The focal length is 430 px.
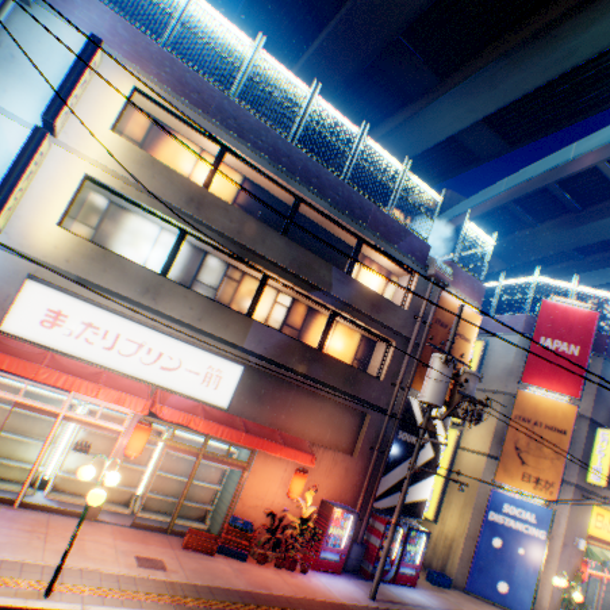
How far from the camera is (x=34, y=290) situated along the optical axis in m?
11.9

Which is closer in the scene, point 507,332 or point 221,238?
point 221,238

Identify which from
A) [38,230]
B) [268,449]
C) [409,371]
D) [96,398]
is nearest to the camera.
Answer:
[96,398]

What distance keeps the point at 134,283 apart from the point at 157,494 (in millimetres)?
6674

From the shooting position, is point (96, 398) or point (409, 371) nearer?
point (96, 398)

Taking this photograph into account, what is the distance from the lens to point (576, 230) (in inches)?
1134

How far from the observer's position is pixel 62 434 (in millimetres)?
13187

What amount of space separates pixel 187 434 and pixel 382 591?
8.24 meters

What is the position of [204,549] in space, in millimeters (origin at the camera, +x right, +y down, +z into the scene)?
(-2738, 6833, 11863)

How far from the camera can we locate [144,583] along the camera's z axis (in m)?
9.08

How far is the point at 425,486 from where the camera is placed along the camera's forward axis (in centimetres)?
1639

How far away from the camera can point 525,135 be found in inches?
1085

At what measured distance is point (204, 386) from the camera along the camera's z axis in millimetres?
13473

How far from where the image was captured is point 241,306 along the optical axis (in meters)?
15.0

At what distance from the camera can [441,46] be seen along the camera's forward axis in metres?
24.4

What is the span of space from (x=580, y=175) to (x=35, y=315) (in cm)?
3001

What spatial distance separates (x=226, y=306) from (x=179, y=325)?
157 cm

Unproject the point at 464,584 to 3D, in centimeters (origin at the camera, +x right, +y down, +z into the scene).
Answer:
(674, 1185, 1671)

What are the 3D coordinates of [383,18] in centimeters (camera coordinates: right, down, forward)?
(408, -1425, 2268)

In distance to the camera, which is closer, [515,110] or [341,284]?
[341,284]

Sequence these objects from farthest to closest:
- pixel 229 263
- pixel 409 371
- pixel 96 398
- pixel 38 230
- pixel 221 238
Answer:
1. pixel 409 371
2. pixel 229 263
3. pixel 221 238
4. pixel 38 230
5. pixel 96 398

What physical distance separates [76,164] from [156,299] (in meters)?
3.92

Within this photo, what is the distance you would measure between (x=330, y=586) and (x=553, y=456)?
11.4 m
